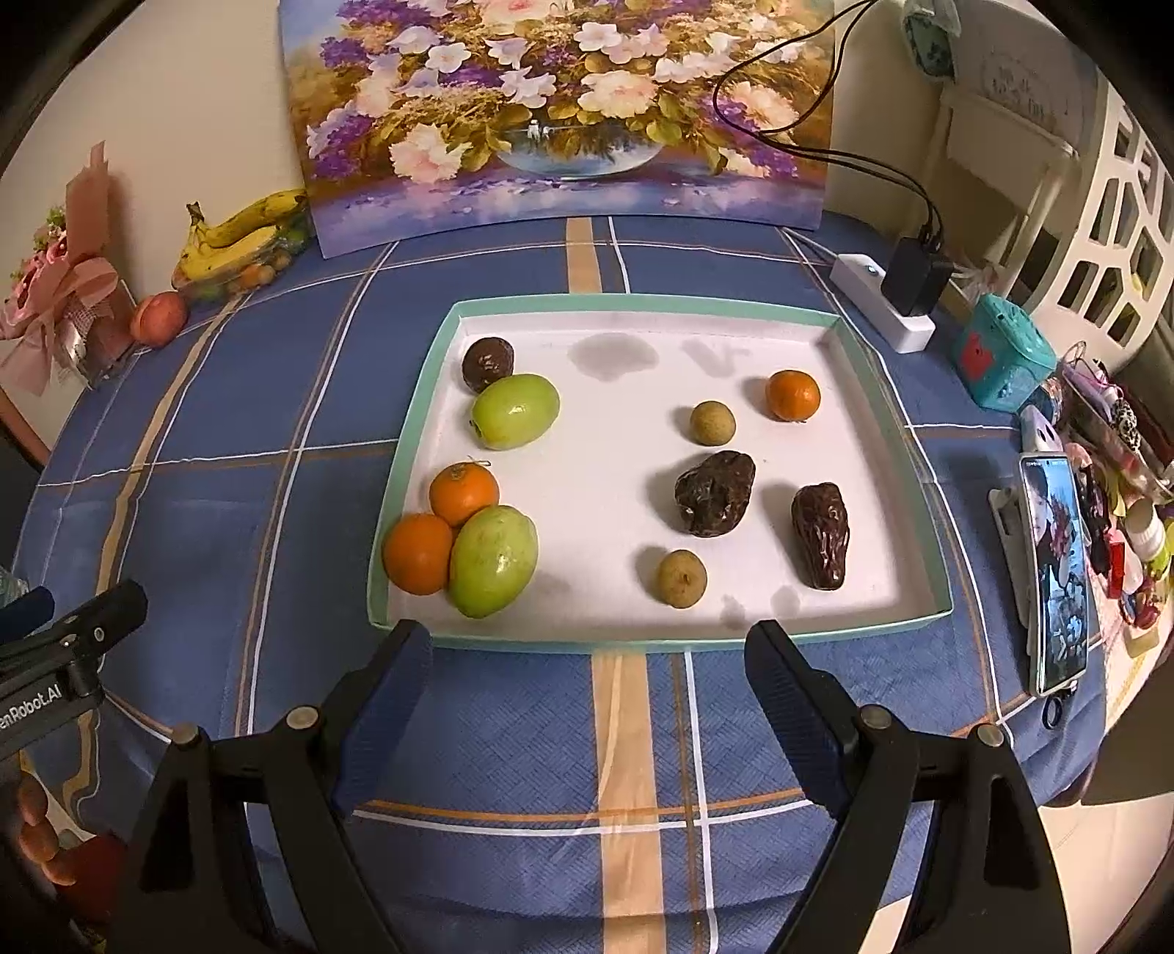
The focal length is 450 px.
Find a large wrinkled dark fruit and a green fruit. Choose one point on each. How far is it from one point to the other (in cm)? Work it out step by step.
Large wrinkled dark fruit: pixel (711, 494), depth ~ 20.4 cm
Green fruit: pixel (495, 551), depth ~ 18.8 cm
Gap in the image plane ~ 10.0 cm
Depth gap = 20.4 - 18.8 = 1.6 cm
Distance = sqrt(gap in the image plane**2 + depth gap**2) = sqrt(10.0**2 + 1.6**2) = 10.1 cm
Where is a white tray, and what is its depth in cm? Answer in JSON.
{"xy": [629, 365], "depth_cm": 28.7}
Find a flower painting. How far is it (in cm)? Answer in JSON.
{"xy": [642, 133], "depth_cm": 33.6}
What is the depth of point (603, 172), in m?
0.369
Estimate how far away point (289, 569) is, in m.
0.223
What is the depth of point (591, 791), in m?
0.167
